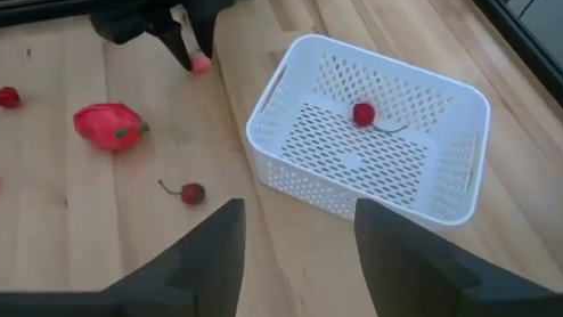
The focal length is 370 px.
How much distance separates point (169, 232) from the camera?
1.149 feet

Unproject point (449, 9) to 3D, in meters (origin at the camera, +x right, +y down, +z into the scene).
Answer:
(0.239, -0.212, 0.524)

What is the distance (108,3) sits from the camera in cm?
35.4

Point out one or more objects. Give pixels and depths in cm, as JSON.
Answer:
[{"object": "tupperware", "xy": [366, 135], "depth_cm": 41.1}]

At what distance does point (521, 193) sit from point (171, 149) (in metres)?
0.372

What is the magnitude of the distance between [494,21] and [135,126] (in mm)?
492

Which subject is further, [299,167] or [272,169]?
[272,169]

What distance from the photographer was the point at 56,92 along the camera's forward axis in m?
0.419

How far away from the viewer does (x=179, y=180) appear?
0.376m

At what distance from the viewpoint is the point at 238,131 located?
0.410m

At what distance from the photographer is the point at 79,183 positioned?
14.51 inches

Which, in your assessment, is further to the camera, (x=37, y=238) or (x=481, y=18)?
(x=481, y=18)

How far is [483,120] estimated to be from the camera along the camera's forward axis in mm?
343

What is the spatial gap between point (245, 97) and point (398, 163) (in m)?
0.187

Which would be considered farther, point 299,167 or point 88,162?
point 88,162

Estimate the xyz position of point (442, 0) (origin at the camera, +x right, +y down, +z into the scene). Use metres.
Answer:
(0.234, -0.229, 0.533)

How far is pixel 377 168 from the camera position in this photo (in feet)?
1.287

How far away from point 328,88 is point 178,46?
172 millimetres
